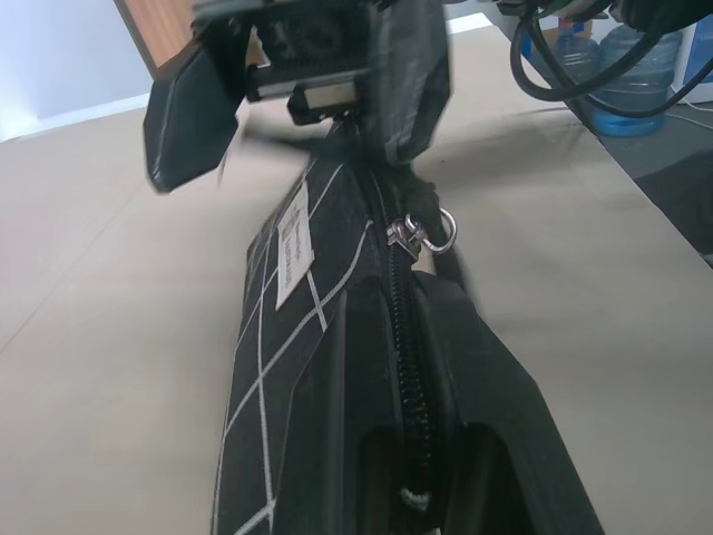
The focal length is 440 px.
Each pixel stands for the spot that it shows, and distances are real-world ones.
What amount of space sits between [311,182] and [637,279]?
0.498 feet

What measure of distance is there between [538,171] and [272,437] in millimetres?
242

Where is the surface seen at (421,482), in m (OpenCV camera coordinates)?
(0.009, 0.030, 0.061)

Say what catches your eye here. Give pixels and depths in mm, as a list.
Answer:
- small white label (292, 241): 163 mm

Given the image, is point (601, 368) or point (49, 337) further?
point (49, 337)

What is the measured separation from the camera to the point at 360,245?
4.46 inches

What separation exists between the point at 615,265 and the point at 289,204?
0.505 feet

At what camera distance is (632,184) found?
0.817ft

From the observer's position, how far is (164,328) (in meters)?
0.256

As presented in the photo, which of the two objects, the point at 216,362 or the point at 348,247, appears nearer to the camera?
the point at 348,247

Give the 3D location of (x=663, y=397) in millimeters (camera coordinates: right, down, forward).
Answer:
(108, 45, 152)

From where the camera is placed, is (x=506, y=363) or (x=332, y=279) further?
(x=332, y=279)

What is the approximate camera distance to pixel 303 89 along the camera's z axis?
0.159 metres

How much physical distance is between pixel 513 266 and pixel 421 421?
0.567ft

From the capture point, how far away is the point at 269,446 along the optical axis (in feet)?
0.403

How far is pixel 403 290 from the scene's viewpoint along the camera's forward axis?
0.274ft

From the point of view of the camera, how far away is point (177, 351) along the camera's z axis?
9.32 inches

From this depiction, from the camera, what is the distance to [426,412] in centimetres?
6.4
